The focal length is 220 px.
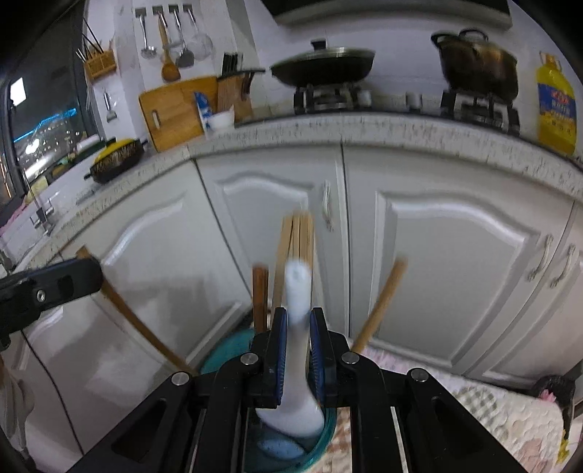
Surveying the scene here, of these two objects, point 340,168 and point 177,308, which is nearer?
point 340,168

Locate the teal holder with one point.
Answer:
(219, 355)

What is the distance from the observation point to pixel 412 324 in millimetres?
520

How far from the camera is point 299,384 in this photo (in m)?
0.122

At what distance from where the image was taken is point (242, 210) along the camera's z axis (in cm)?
61.1

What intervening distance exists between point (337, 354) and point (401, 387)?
1.25 inches

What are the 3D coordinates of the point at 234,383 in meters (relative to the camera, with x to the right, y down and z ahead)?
(-0.020, 0.042, 0.064)

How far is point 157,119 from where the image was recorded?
62.6cm

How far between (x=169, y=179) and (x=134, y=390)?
70.8 centimetres

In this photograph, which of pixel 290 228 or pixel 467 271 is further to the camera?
pixel 467 271

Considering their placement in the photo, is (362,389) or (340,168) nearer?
(362,389)

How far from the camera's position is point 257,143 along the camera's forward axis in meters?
0.402

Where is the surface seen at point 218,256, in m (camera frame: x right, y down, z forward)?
(-0.267, -0.006, 0.761)

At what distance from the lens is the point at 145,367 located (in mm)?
566

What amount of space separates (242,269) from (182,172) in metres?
0.432

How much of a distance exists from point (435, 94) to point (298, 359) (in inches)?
35.87

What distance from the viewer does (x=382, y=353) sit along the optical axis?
66.0 cm

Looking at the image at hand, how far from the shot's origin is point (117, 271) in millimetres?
461

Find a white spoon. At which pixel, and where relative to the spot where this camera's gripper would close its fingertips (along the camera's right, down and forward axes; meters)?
(297, 328), offset (0.001, 0.005, -0.001)
